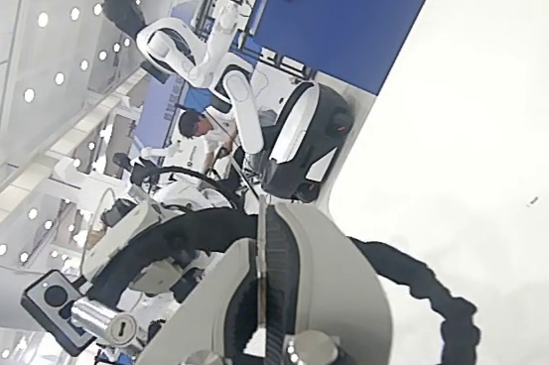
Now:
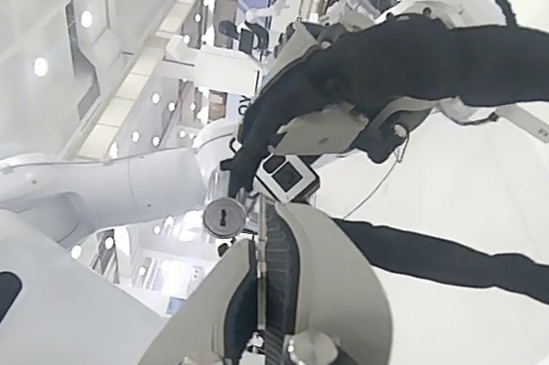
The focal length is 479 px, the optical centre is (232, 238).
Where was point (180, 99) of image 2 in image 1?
[58, 219]
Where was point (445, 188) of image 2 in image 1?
hidden
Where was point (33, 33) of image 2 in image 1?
out of view
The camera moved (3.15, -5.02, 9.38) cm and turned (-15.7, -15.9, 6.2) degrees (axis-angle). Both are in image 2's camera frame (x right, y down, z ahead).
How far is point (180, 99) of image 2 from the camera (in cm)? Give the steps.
Match in image 1: (58, 219)
Lens distortion: small
With the camera's turn undone = (58, 219) rotated by (15.7, 15.9, -6.2) degrees = (186, 99)
Disparity in x = 186 - 180 = 6 px, too small to triangulate
Depth ≈ 639.5 cm
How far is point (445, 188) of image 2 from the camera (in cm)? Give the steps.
Match in image 1: hidden, so can't triangulate
Depth ≈ 211.1 cm
